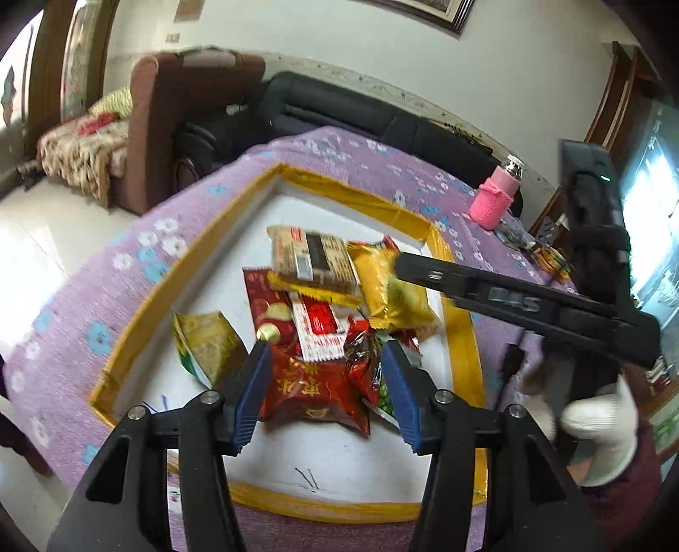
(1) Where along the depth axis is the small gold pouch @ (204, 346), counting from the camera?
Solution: Approx. 4.7in
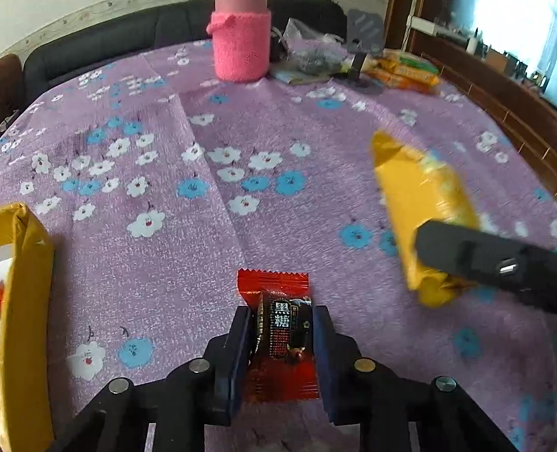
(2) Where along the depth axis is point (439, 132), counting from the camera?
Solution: Approx. 10.9in
